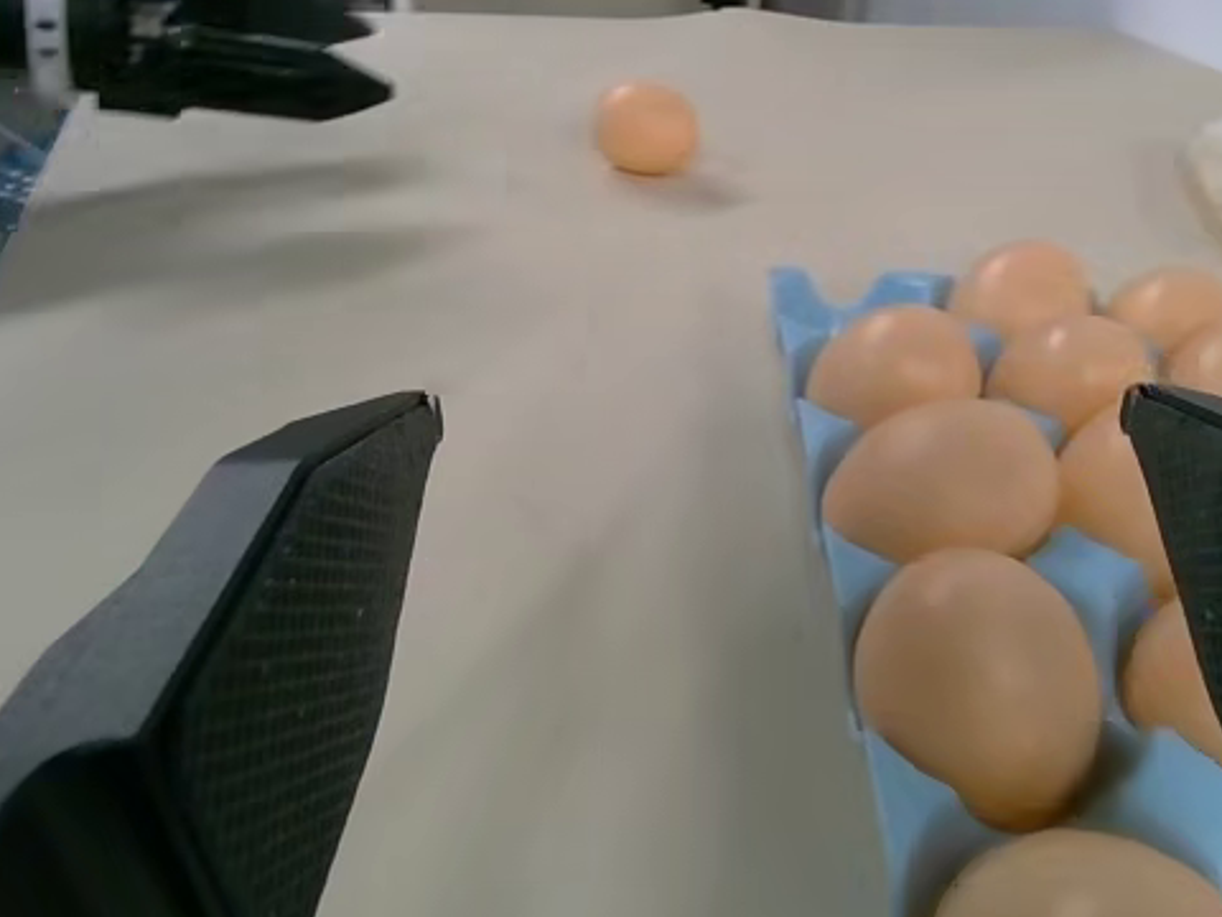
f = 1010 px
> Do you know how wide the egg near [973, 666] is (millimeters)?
43mm
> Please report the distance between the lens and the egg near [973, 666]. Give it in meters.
0.165m
